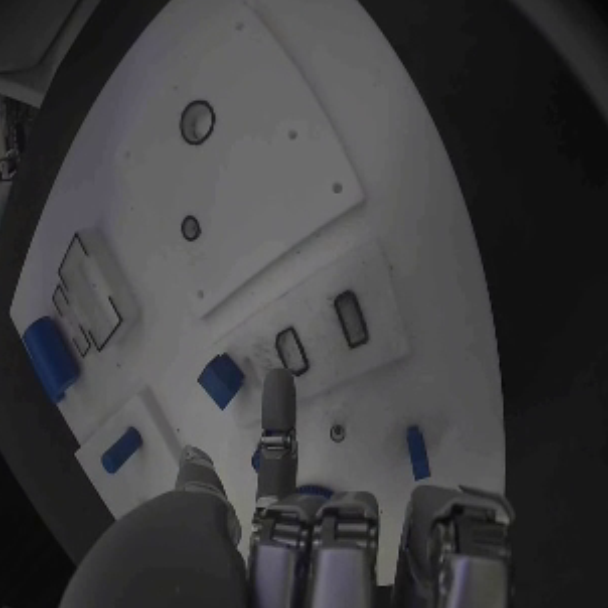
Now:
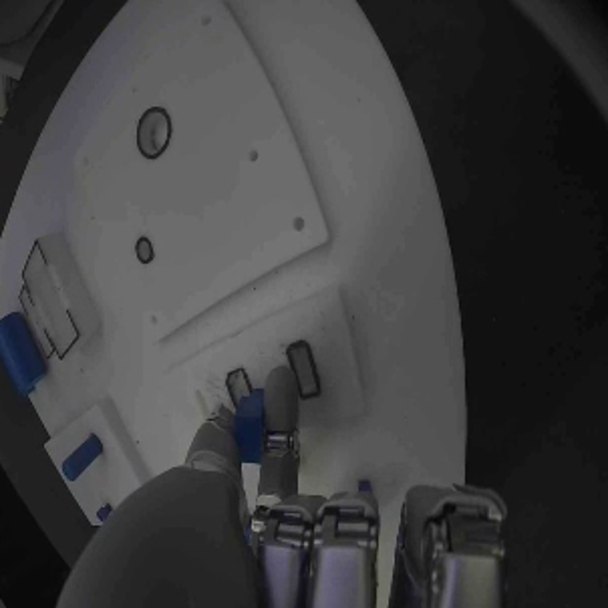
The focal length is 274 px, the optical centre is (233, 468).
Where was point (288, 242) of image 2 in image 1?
[328, 205]
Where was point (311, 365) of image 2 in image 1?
[357, 313]
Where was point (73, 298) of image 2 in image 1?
[114, 286]
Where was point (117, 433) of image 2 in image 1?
[158, 422]
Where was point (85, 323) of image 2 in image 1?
[126, 310]
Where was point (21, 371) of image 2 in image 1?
[53, 373]
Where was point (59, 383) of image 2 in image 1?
[91, 385]
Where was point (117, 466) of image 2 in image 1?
[157, 457]
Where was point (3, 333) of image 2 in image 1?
[34, 337]
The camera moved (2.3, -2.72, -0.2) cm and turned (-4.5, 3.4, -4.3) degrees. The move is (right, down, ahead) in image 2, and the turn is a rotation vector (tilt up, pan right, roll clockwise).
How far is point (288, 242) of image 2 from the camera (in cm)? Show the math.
In image 1: (328, 205)
Lens distortion: too large to triangulate
Depth ~ 9.5 cm
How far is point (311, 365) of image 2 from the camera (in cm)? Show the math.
In image 1: (357, 313)
Lens distortion: too large to triangulate
Depth ~ 11.6 cm
